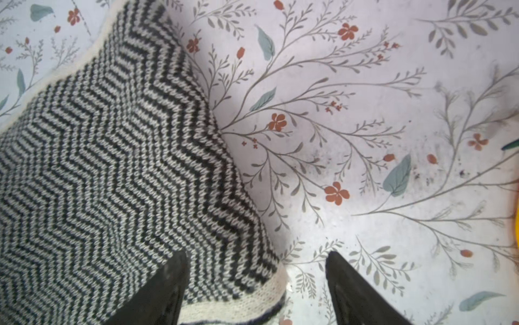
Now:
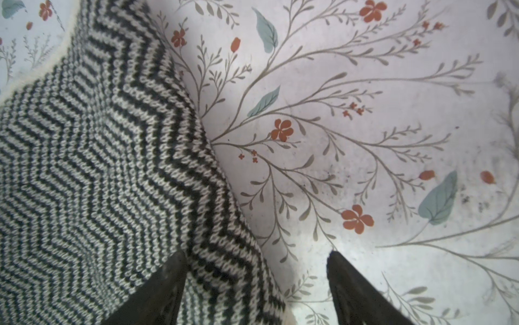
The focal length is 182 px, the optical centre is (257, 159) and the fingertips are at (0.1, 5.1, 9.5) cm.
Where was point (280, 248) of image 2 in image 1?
[275, 219]
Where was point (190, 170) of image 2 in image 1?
[206, 147]
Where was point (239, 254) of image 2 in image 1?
[244, 214]
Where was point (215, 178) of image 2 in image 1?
[225, 156]
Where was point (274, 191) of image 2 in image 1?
[271, 172]
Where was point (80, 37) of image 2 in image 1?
[114, 41]
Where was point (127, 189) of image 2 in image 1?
[151, 165]
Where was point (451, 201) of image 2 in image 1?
[407, 177]
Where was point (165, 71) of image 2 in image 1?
[186, 71]
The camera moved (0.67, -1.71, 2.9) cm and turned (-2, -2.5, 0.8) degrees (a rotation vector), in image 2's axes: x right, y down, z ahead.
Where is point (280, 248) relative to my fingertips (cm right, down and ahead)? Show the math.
Match in image 1: (275, 219)
Lens distortion: small
Without the rotation = (275, 219) rotated by (2, 2.5, -0.8) degrees = (284, 212)
Parallax in y = 212 − 248 = -36 px
Pixels from centre = 212 − 159 = 53 px
Depth = (focal length × move down − pixels from centre × move ahead) / parallax = (182 × (-1.71) − 53 × 2.9) / (-36) = (-311.22 − 153.7) / (-36) = -464.92 / (-36) = 12.9 cm
Right of the camera ≈ 1.6 cm
Down from the camera ≈ 5.9 cm
Offset = (right, down, depth) − fingertips = (1.6, 5.9, 12.9) − (0.1, 5.1, 9.5) = (1.5, 0.8, 3.4) cm
Is that point where the fingertips would close? no
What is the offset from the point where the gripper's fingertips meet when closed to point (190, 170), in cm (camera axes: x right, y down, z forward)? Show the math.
Match in image 1: (206, 147)
Lens distortion: small, but non-square pixels can throw off triangulation
Depth ≈ 11.2 cm
Right of the camera = (x − centre x) × depth / focal length = (190 − 257) × 11.2 / 182 = -4.1 cm
Down from the camera = (y − centre y) × depth / focal length = (170 − 159) × 11.2 / 182 = 0.7 cm
Offset = (right, down, depth) − fingertips = (-4.1, 0.7, 11.2) − (0.1, 5.1, 9.5) = (-4.2, -4.4, 1.7) cm
Is that point where the fingertips would close? no
